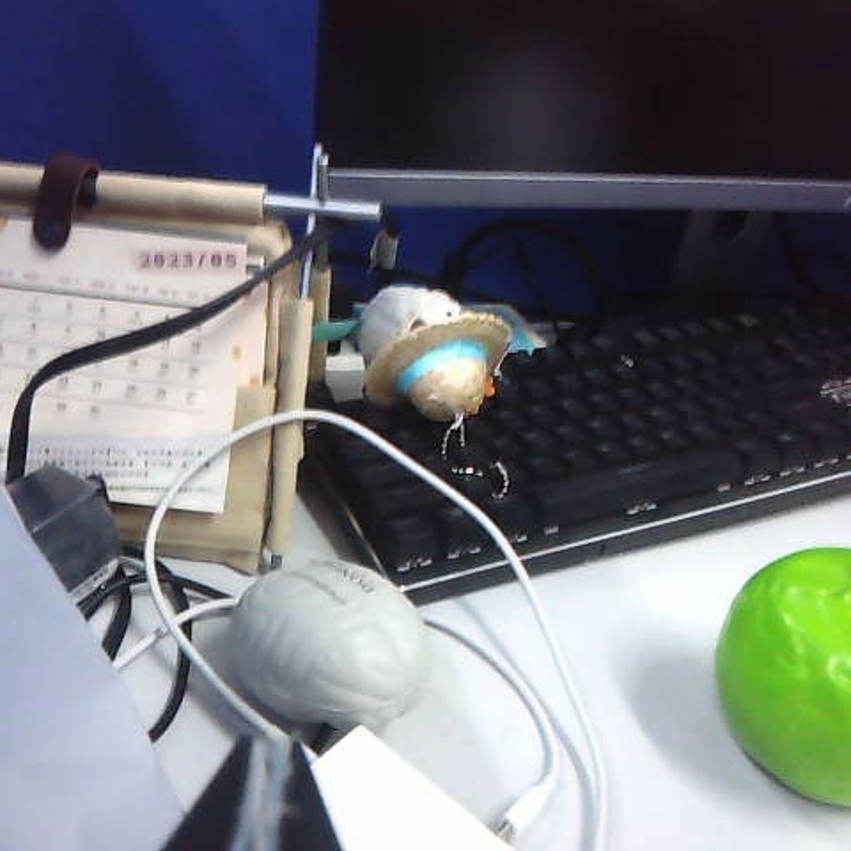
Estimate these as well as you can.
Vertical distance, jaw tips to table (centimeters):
15.7
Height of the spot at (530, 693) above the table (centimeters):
0.0
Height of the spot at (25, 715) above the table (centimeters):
5.9
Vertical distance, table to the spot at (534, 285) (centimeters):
3.5
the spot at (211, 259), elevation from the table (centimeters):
12.5
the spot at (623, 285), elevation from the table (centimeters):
3.7
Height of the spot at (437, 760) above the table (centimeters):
0.0
